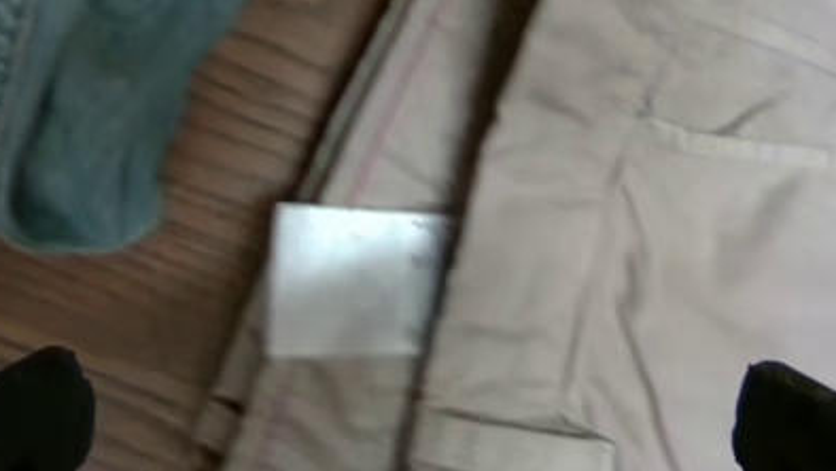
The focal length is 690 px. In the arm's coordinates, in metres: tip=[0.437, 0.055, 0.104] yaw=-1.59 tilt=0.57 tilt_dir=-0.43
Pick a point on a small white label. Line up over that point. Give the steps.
Small white label: at (357, 259)
Spot straight below the gripper: (320, 281)
Offset right in the picture: about 0.011 m
Offset up in the picture: about 0.006 m
Picture right, in the arm's axes = (cos(yaw), sin(yaw)) = (cos(-1.59), sin(-1.59)) = (-0.019, -1.000)
Picture up, in the arm's axes = (-sin(yaw), cos(yaw)) = (1.000, -0.019)
Move = offset right * picture right + offset up * picture up = 0.011 * (-0.019, -1.000) + 0.006 * (1.000, -0.019) = (0.006, -0.011) m
Goal = tip + move = (0.437, 0.055) + (0.006, -0.011) = (0.443, 0.044) m
Distance to move = sqrt(0.006^2 + (-0.011)^2) = 0.013 m
Lined up before moving (within 0.02 m)? 0.013 < 0.02, so yes
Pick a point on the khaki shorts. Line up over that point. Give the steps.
Khaki shorts: at (773, 177)
Spot straight below the gripper: (320, 281)
Offset right in the picture: about 0.158 m
Offset up in the picture: about 0.032 m
Picture right, in the arm's axes = (cos(yaw), sin(yaw)) = (cos(-1.59), sin(-1.59)) = (-0.019, -1.000)
Picture up, in the arm's axes = (-sin(yaw), cos(yaw)) = (1.000, -0.019)
Move = offset right * picture right + offset up * picture up = 0.158 * (-0.019, -1.000) + 0.032 * (1.000, -0.019) = (0.029, -0.159) m
Goal = tip + move = (0.437, 0.055) + (0.029, -0.159) = (0.466, -0.104) m
Distance to move = sqrt(0.029^2 + (-0.159)^2) = 0.162 m
Lined up before moving (within 0.02 m)? 0.162 >= 0.02, so no
